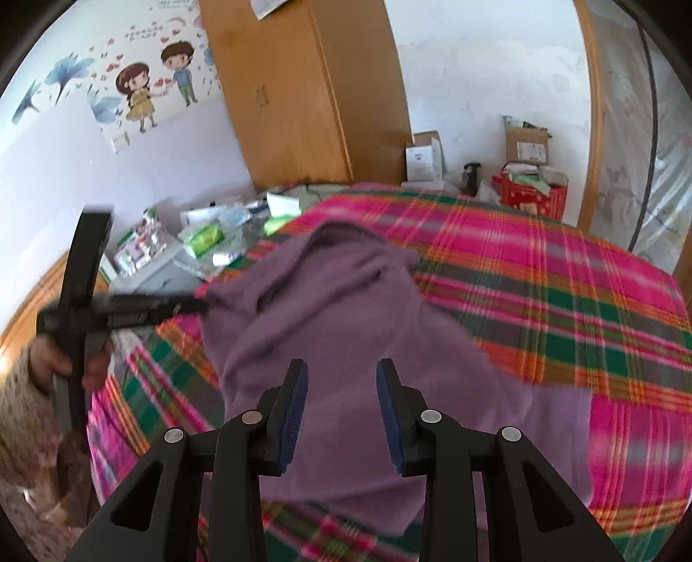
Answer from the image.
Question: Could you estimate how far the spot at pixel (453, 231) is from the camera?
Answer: 0.38 m

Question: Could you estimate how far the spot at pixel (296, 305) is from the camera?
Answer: 0.27 m

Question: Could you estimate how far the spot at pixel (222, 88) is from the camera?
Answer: 1.07 m

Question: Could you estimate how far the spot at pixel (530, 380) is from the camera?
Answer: 0.19 m

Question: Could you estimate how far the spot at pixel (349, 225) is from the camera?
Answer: 0.34 m

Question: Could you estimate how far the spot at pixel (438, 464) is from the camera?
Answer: 0.05 m

